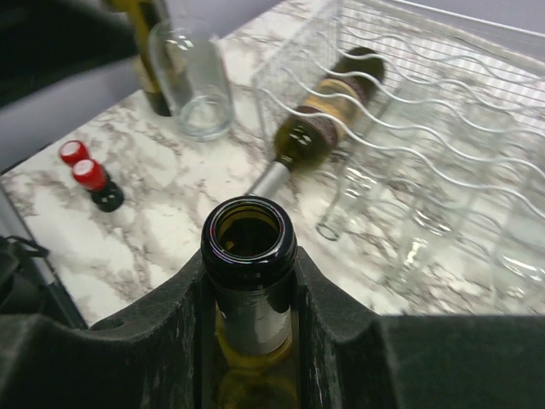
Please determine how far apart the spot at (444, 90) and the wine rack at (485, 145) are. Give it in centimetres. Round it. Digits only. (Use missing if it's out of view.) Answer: 12
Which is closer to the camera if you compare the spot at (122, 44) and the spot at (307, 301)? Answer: spot at (307, 301)
